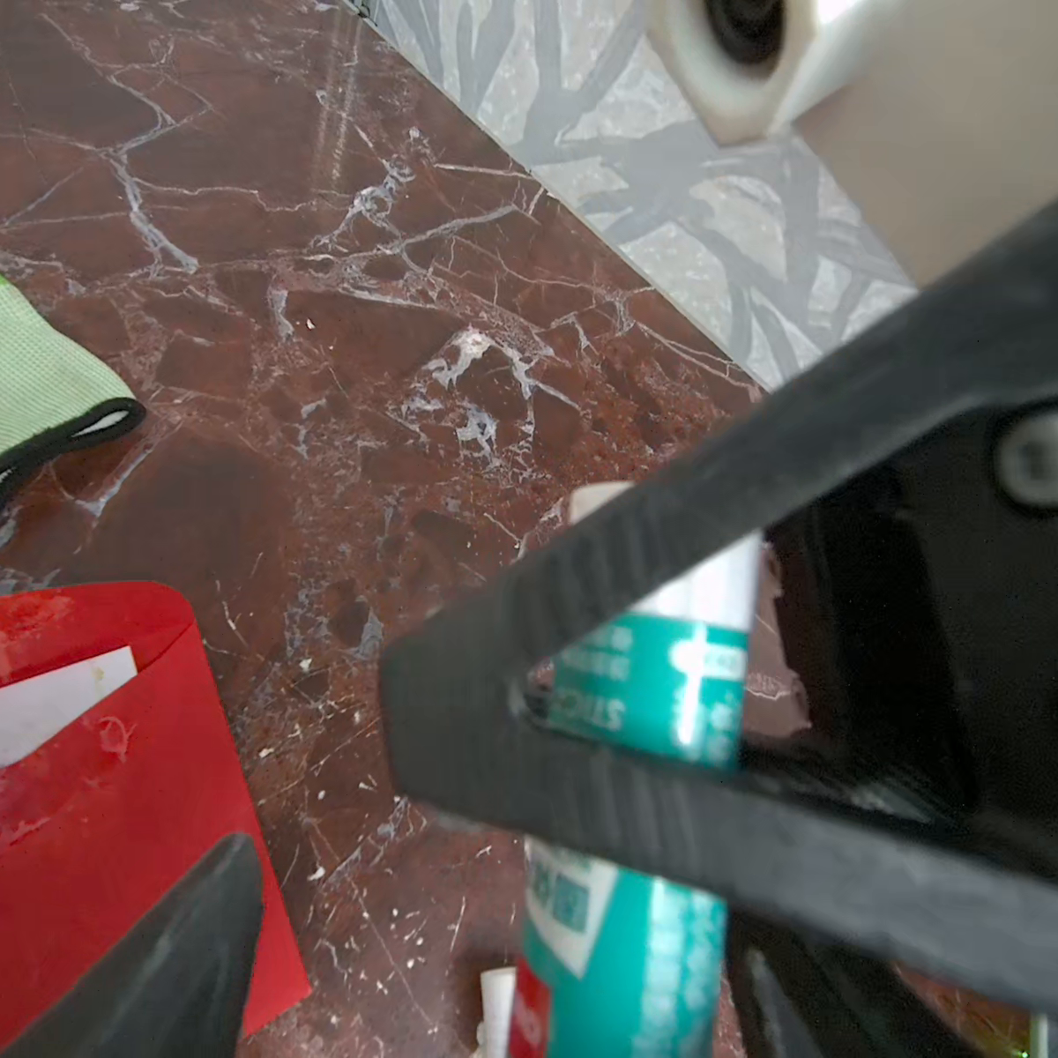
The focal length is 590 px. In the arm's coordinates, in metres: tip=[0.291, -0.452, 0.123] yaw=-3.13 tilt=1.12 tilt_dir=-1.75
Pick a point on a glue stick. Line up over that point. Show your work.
Glue stick: pixel (654, 696)
Where the gripper would land: (490, 862)
Gap right in the image ≈ 0.000 m
Gap up in the image ≈ 0.009 m
Image right, in the arm's axes = (cos(yaw), sin(yaw)) = (cos(-3.13), sin(-3.13)) = (-1.000, -0.012)
Image up, in the arm's axes = (-sin(yaw), cos(yaw)) = (0.012, -1.000)
Move = gap right · image right + gap up · image up = 0.000 · (-1.000, -0.012) + 0.009 · (0.012, -1.000) = (0.000, -0.009) m
Target = tip + move = (0.291, -0.452) + (0.000, -0.009) = (0.291, -0.461) m
Length of the move = √(0.000² + (-0.009)²) = 0.009 m
Already lined up (within 0.02 m)? 0.009 < 0.02, so yes
